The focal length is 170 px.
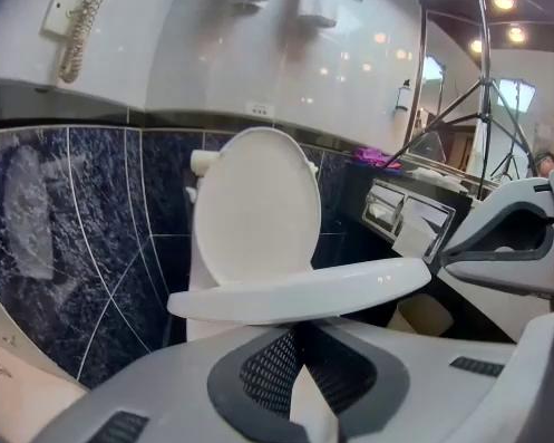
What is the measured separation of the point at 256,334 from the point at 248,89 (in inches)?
26.43

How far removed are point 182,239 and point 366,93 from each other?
3.292 feet

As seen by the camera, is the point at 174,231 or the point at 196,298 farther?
the point at 174,231

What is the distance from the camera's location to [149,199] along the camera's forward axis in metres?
0.581

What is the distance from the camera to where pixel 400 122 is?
0.657m

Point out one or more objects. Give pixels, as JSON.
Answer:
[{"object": "white band", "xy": [307, 285]}]

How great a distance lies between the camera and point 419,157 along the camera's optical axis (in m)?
0.683

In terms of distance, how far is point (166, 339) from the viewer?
23.95 inches

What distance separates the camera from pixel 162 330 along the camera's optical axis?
604mm

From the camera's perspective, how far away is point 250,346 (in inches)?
2.81

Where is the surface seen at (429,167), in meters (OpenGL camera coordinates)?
(0.781, 0.294, -0.652)

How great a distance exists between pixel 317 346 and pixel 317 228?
1.442 ft

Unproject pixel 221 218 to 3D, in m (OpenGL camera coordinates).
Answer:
(-0.145, 0.009, -0.437)

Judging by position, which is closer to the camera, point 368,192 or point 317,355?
point 317,355

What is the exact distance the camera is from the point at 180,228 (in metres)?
0.656

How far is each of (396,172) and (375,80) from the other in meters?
0.482

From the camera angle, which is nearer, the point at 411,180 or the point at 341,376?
the point at 341,376

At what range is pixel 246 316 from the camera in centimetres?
8.9
